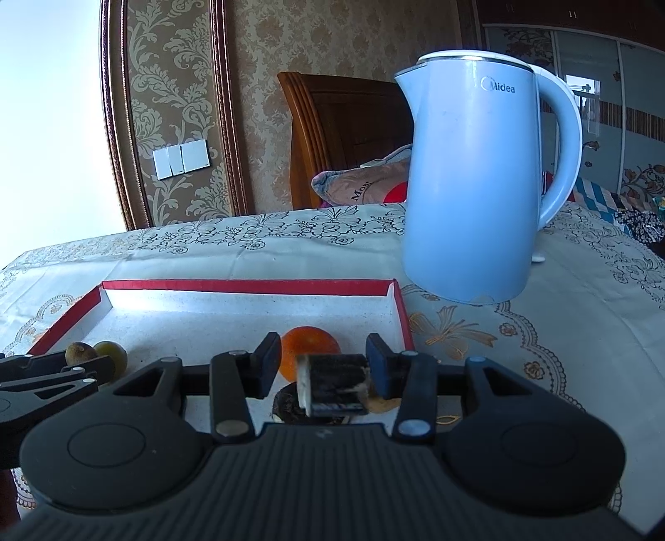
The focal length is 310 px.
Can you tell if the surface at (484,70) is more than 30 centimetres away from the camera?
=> No.
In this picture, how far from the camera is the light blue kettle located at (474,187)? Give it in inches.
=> The light blue kettle located at (474,187) sits about 9.4 inches away.
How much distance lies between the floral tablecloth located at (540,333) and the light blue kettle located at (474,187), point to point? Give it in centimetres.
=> I get 14.1 centimetres.
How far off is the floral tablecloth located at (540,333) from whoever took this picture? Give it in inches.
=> Roughly 8.5 inches.
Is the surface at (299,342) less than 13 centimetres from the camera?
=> No.
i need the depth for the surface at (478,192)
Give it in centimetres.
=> It's 23.8 centimetres away.
